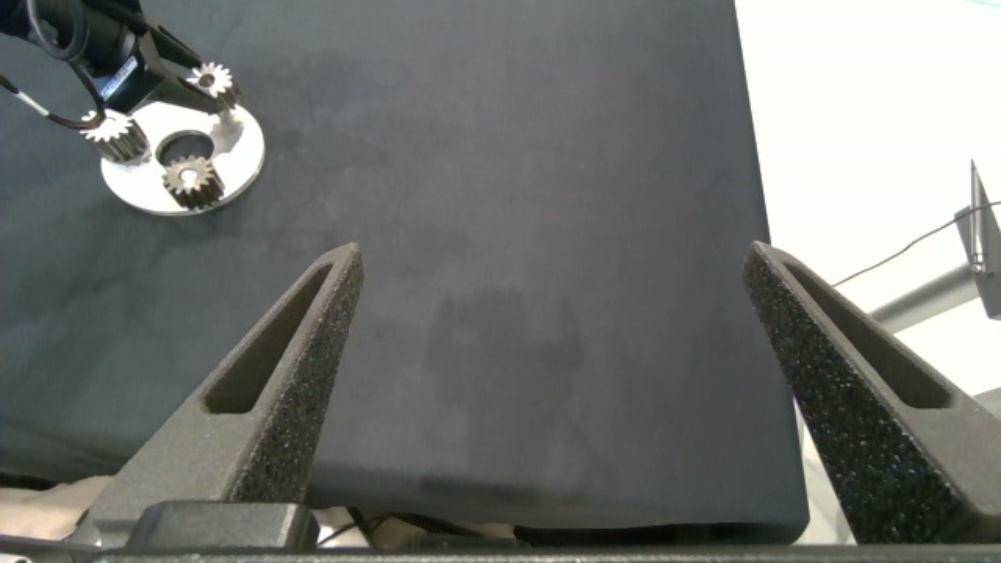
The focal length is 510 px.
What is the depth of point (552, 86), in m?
0.57
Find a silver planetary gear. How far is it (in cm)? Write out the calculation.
Location: (116, 138)
Edges: (101, 152), (135, 122)
Span in the image = sqrt((135 - 101)**2 + (152 - 122)**2) = 45 px
Real span ~ 3.9 cm
Depth = focal length * real span / span in the image = 510 * 3.9 / 45 = 44.2 cm
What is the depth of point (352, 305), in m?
0.12
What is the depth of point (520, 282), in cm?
46.1
